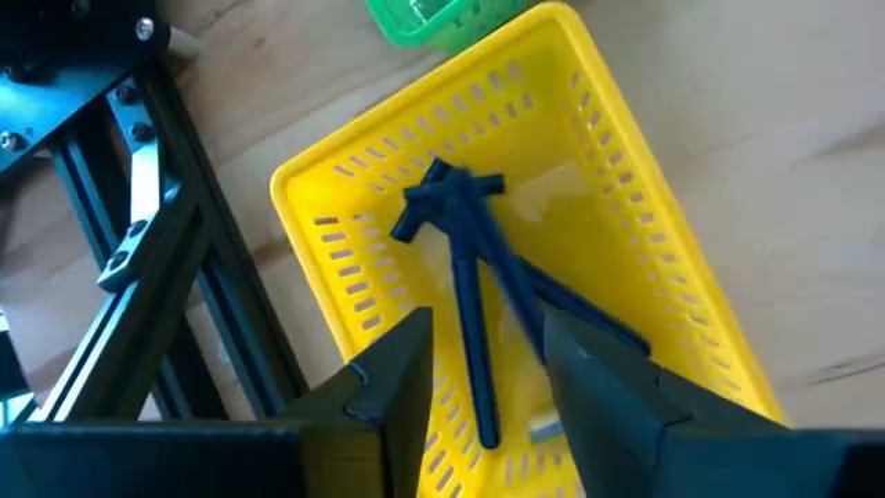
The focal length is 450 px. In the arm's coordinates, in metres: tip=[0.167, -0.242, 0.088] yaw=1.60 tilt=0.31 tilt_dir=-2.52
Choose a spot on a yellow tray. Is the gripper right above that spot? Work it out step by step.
Yellow tray: at (609, 166)
Where the gripper would land: (500, 289)
Gap right in the image ~ 0.037 m
Gap up in the image ~ 0.044 m
Image right, in the arm's axes = (cos(yaw), sin(yaw)) = (cos(1.60), sin(1.60)) = (-0.029, 1.000)
Image up, in the arm's axes = (-sin(yaw), cos(yaw)) = (-1.000, -0.029)
Move = gap right * image right + gap up * image up = 0.037 * (-0.029, 1.000) + 0.044 * (-1.000, -0.029) = (-0.045, 0.036) m
Target = tip + move = (0.167, -0.242) + (-0.045, 0.036) = (0.122, -0.206) m
Length of the move = sqrt((-0.045)**2 + 0.036**2) = 0.058 m
Lined up (within 0.02 m)? 0.058 >= 0.02, so no
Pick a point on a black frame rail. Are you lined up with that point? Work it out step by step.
Black frame rail: at (154, 263)
Where the gripper would land: (500, 289)
Gap right in the image ~ -0.141 m
Gap up in the image ~ 0.008 m
Image right, in the arm's axes = (cos(yaw), sin(yaw)) = (cos(1.60), sin(1.60)) = (-0.029, 1.000)
Image up, in the arm's axes = (-sin(yaw), cos(yaw)) = (-1.000, -0.029)
Move = gap right * image right + gap up * image up = -0.141 * (-0.029, 1.000) + 0.008 * (-1.000, -0.029) = (-0.004, -0.141) m
Target = tip + move = (0.167, -0.242) + (-0.004, -0.141) = (0.163, -0.383) m
Length of the move = sqrt((-0.004)**2 + (-0.141)**2) = 0.141 m
Lined up (within 0.02 m)? 0.141 >= 0.02, so no
